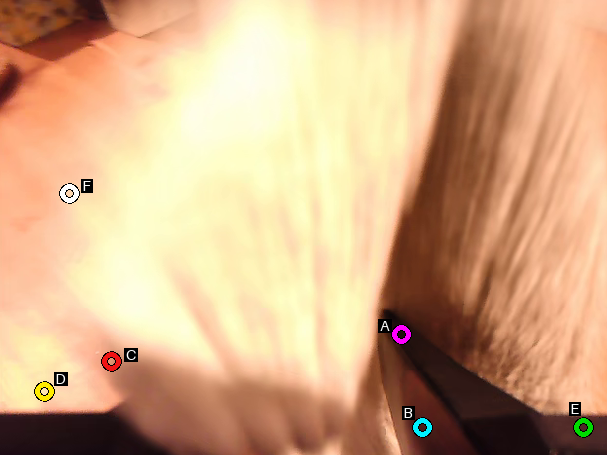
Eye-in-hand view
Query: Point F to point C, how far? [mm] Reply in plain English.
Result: 168 mm or so.
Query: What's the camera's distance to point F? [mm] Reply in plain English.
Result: Close to 364 mm.
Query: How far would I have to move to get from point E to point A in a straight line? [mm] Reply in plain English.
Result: It's about 58 mm.
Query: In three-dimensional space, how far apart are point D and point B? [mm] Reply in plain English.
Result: Somewhere around 235 mm.
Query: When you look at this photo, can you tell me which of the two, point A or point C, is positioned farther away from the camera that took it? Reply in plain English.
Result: The farther one is point C.
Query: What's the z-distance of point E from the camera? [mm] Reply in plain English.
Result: 55 mm from the camera.
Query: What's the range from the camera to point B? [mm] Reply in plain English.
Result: Roughly 94 mm from the viewpoint.
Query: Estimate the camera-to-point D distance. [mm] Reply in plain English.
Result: It's about 250 mm away.
